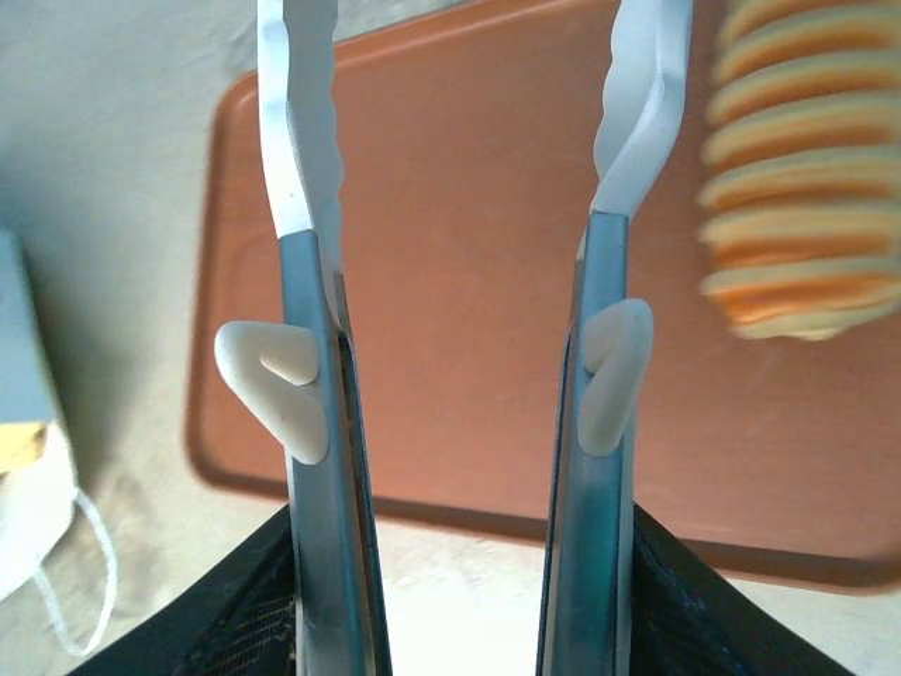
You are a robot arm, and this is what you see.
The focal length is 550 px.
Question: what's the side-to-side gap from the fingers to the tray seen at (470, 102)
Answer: Right: 0.6 centimeters.

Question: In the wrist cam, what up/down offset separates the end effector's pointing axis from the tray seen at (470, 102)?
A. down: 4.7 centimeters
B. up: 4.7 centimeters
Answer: B

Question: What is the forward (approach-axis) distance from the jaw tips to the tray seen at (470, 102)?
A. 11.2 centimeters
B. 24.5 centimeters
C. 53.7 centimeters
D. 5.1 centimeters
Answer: B

